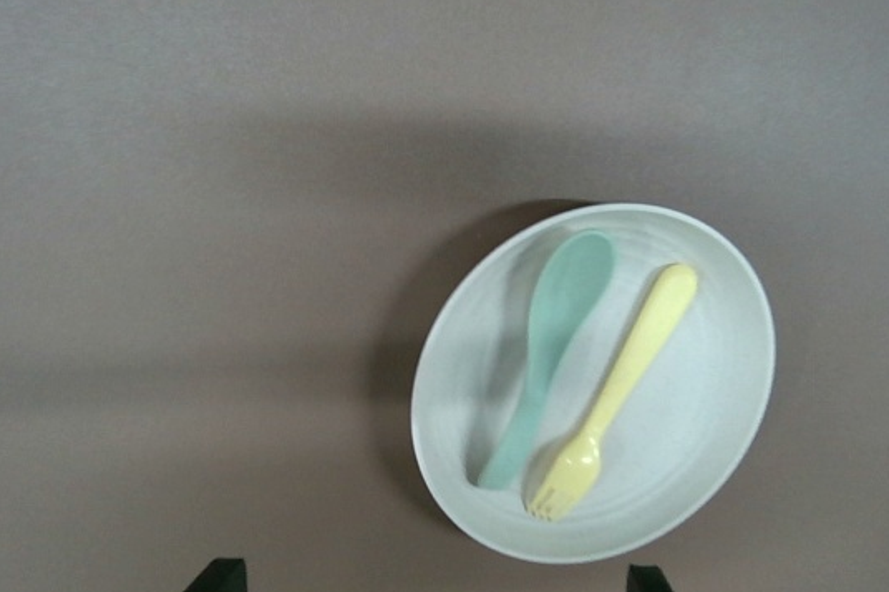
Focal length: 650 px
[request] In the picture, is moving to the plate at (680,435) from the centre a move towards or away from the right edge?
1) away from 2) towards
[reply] 2
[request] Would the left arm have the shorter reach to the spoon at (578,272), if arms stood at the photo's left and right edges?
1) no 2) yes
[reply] 1
